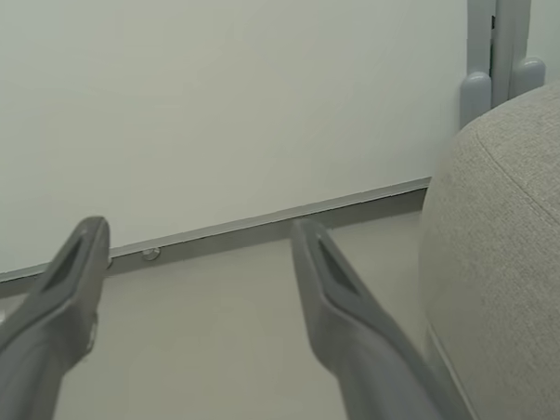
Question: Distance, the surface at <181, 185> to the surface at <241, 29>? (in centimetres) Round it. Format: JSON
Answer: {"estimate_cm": 26}

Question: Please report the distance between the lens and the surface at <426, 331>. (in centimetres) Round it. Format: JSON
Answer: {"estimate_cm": 64}

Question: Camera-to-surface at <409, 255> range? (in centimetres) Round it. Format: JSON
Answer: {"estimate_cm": 76}

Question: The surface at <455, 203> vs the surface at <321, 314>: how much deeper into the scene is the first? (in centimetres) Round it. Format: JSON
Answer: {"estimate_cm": 32}

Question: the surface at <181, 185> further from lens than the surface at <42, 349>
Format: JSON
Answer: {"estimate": true}

